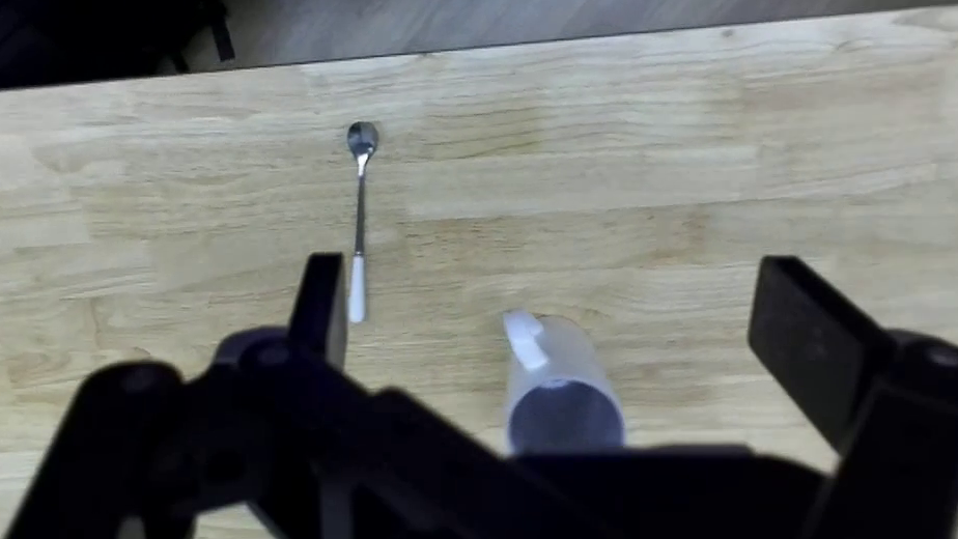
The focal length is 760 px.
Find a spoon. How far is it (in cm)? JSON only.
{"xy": [363, 138], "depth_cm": 61.5}
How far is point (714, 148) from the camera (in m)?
0.60
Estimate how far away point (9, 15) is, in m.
0.89
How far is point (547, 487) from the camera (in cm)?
7.9
